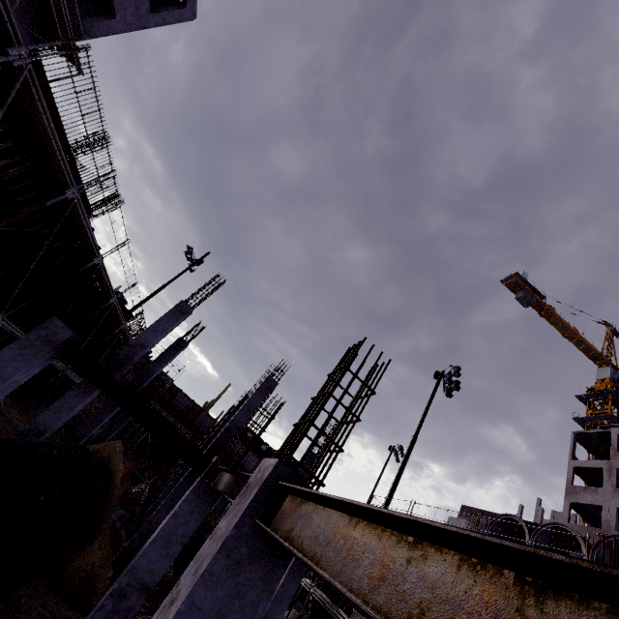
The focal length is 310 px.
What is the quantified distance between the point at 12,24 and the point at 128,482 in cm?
2517

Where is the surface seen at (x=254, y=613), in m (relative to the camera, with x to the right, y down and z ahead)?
(-0.44, 2.48, 2.52)

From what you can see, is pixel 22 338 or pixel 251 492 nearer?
pixel 251 492

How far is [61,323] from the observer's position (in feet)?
23.5

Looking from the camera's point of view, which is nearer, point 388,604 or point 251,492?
point 388,604

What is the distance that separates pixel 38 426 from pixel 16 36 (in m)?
10.5

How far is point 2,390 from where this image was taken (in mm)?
6504

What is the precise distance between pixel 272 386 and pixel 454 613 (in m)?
12.8

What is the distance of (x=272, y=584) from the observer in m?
2.64

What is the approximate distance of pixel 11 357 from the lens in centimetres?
657

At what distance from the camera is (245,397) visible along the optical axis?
58.1 feet

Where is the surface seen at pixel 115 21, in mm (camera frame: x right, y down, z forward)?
(-8517, -12638, 13594)

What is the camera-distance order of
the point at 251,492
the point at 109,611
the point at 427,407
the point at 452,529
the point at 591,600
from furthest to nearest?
the point at 427,407, the point at 109,611, the point at 251,492, the point at 452,529, the point at 591,600

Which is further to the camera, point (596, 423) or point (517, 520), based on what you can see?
point (596, 423)

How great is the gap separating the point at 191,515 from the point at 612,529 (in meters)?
39.8

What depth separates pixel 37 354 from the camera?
22.2 ft

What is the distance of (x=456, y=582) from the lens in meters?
1.12

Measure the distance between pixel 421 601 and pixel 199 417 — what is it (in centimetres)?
4443

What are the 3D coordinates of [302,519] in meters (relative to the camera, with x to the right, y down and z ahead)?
(-0.06, 1.63, 2.40)

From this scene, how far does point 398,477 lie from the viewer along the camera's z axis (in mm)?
18672

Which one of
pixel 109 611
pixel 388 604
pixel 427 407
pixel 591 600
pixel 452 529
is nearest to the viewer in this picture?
pixel 591 600

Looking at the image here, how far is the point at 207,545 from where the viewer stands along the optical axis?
2.91 metres

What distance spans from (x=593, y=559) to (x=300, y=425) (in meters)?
11.1
